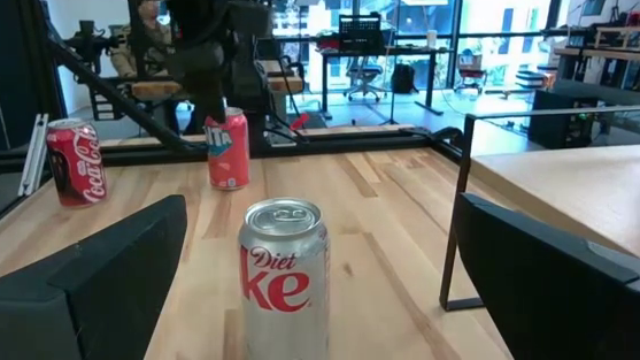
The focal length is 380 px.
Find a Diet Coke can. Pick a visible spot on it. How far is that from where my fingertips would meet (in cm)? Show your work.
Where the fingertips would meet: at (329, 216), depth ≈ 10.9 cm
Diet Coke can: at (284, 268), depth ≈ 23.1 cm
Ahead = object depth - fingertip depth = 23.1 - 10.9 = 12.2 cm
Right of the fingertips ≈ -1.6 cm
Down from the fingertips ≈ 5.3 cm
Straight-line distance = sqrt(ahead^2 + right^2 + down^2) = sqrt(12.2^2 + (-1.6)^2 + 5.3^2) = 13.4 cm
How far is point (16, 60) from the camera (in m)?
3.054
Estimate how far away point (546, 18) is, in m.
3.971
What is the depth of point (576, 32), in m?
3.195
